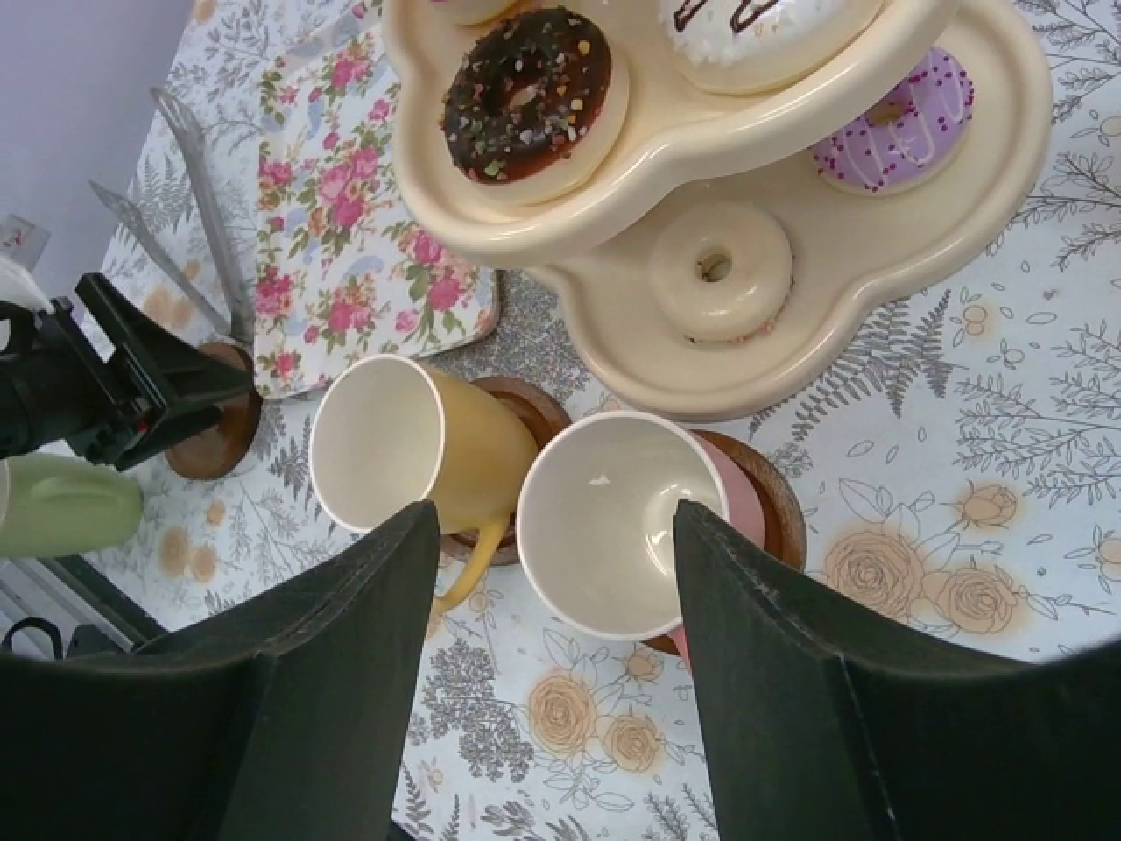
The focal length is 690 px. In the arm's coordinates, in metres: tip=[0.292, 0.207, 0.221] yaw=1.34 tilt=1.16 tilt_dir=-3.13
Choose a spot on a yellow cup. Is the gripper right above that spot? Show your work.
Yellow cup: at (393, 445)
Spot straight below the gripper: (769, 554)
Offset right in the picture ≈ -0.166 m
Offset up in the picture ≈ 0.054 m
Picture right, in the arm's axes = (cos(yaw), sin(yaw)) = (cos(1.34), sin(1.34)) = (0.229, 0.973)
Picture up, in the arm's axes = (-sin(yaw), cos(yaw)) = (-0.973, 0.229)
Move = offset right × picture right + offset up × picture up = -0.166 × (0.229, 0.973) + 0.054 × (-0.973, 0.229) = (-0.091, -0.149) m
New position = tip + move = (0.292, 0.207) + (-0.091, -0.149) = (0.201, 0.058) m
Length of the move = √((-0.091)² + (-0.149)²) = 0.175 m
Lined up (within 0.02 m)? 0.175 ≥ 0.02, so no
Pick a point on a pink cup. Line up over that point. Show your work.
Pink cup: at (612, 519)
Spot straight below the gripper: (769, 554)
Offset right in the picture ≈ -0.059 m
Offset up in the picture ≈ 0.015 m
Picture right, in the arm's axes = (cos(yaw), sin(yaw)) = (cos(1.34), sin(1.34)) = (0.229, 0.973)
Picture up, in the arm's axes = (-sin(yaw), cos(yaw)) = (-0.973, 0.229)
Move = offset right × picture right + offset up × picture up = -0.059 × (0.229, 0.973) + 0.015 × (-0.973, 0.229) = (-0.028, -0.054) m
New position = tip + move = (0.292, 0.207) + (-0.028, -0.054) = (0.264, 0.153) m
Length of the move = √((-0.028)² + (-0.054)²) = 0.061 m
Already lined up (within 0.02 m)? 0.061 ≥ 0.02, so no
